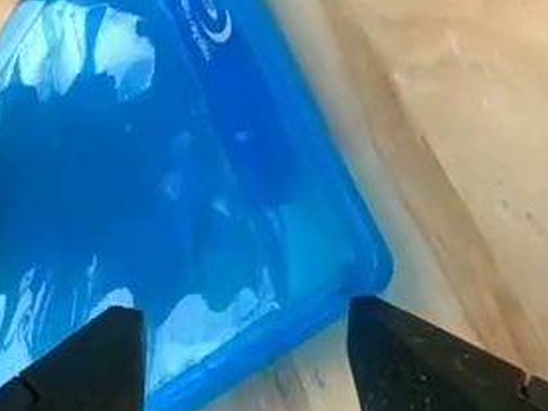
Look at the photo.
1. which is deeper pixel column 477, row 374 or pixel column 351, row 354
pixel column 351, row 354
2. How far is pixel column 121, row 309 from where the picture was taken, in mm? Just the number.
97
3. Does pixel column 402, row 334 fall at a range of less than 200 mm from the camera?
Yes
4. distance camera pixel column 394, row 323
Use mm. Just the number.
96
